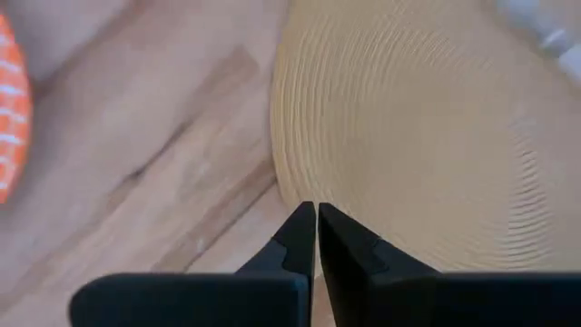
The depth of point (224, 233) is 20.3 cm.
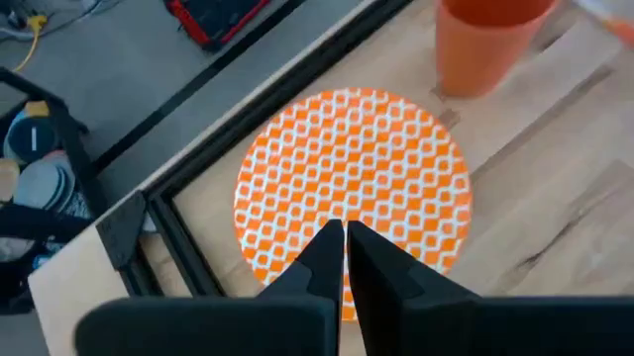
The depth of point (227, 244) is 31.9 cm.
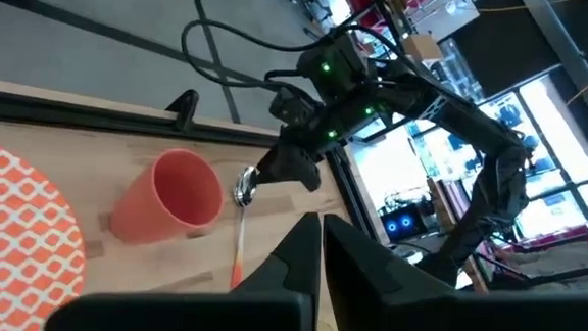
The depth of point (340, 236) is 8.5 cm.
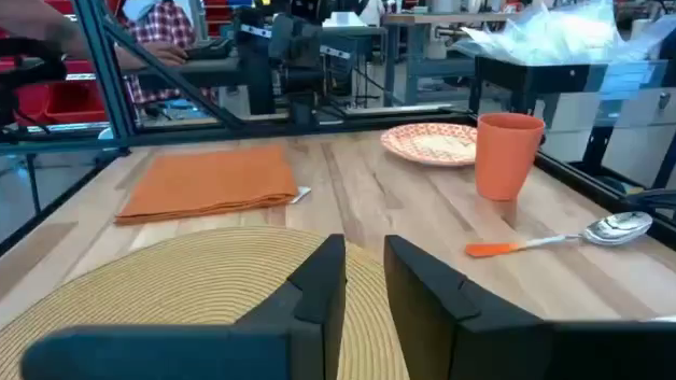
The depth of point (171, 228) is 42.7 cm.
